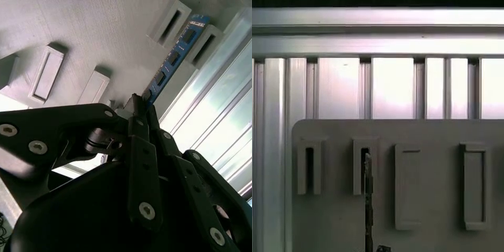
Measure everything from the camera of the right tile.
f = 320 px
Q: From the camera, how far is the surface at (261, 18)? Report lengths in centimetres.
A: 22.3 cm
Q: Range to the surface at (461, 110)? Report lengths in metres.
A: 0.235 m
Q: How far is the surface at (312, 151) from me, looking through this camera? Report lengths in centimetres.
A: 20.4 cm
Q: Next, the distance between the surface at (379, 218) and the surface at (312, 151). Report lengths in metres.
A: 0.068 m
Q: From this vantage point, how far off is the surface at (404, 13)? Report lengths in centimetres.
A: 23.2 cm
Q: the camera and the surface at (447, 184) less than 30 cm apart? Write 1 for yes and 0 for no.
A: 1
